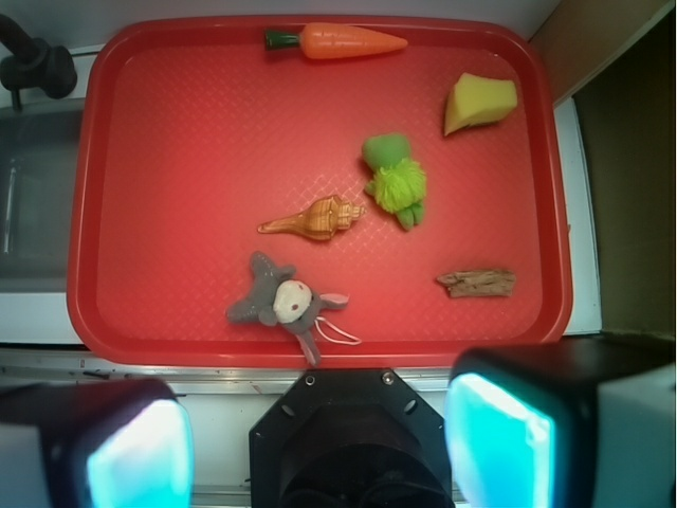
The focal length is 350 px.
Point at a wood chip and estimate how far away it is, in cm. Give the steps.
Location: (478, 282)
Endpoints: (440, 284), (514, 282)
Size in pixels = sqrt((514 - 440)**2 + (284 - 282)**2) = 74 px
True size ~ 6.1 cm
Depth = focal length * true size / size in pixels = 350 * 6.1 / 74 = 28.9 cm
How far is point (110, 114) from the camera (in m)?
0.302
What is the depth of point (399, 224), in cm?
29.6
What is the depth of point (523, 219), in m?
0.299
